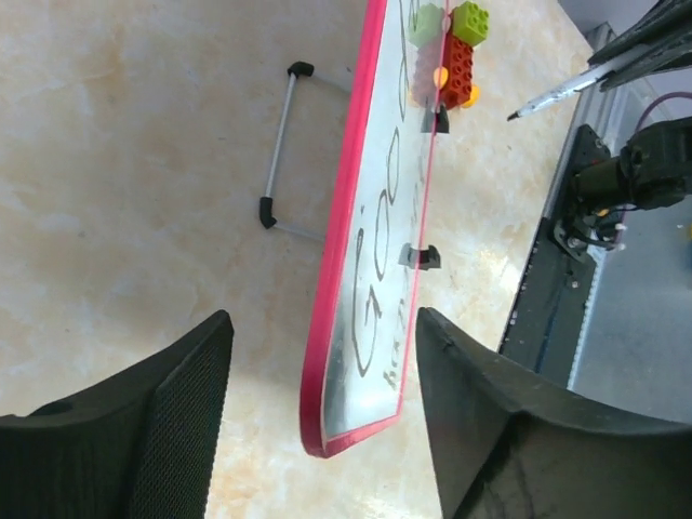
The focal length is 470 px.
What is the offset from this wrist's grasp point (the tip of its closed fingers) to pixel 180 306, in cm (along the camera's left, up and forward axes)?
(11.4, -1.5, 18.6)

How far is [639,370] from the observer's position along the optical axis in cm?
66.2

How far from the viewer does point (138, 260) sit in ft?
1.060

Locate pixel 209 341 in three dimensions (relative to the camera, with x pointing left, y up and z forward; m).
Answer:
(0.035, -0.021, 0.118)

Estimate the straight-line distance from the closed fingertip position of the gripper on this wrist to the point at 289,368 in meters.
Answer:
0.241

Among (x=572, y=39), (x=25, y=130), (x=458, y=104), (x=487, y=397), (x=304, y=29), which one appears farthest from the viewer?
(x=572, y=39)

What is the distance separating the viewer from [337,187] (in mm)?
135

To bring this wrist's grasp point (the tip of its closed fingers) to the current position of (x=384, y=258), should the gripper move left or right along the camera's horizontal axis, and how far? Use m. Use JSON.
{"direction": "right", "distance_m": 0.023}

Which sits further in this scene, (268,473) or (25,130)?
(268,473)

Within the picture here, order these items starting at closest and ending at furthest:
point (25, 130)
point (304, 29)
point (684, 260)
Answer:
point (25, 130), point (304, 29), point (684, 260)

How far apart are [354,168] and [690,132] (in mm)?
535

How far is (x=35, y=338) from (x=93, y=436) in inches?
10.85

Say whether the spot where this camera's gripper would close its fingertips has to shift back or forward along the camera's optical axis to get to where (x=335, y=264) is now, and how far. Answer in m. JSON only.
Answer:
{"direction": "back", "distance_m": 0.021}

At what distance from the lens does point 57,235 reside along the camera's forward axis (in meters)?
0.297

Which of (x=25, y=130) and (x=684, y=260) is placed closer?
(x=25, y=130)

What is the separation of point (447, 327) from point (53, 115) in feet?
1.011

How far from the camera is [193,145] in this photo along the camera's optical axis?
1.167ft

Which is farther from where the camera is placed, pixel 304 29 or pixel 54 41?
pixel 304 29

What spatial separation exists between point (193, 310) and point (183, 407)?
0.830 ft

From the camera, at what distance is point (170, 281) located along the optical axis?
0.333 m

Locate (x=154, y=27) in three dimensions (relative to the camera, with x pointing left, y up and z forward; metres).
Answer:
(0.148, 0.179, 0.351)

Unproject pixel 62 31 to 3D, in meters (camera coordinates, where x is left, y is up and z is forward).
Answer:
(0.198, 0.159, 0.314)

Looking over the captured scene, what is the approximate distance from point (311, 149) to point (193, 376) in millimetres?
335

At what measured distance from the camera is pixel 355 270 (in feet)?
0.483

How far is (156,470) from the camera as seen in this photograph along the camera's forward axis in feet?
0.278

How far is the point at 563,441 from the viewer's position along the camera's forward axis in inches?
2.43

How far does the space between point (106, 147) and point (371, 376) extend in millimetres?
252
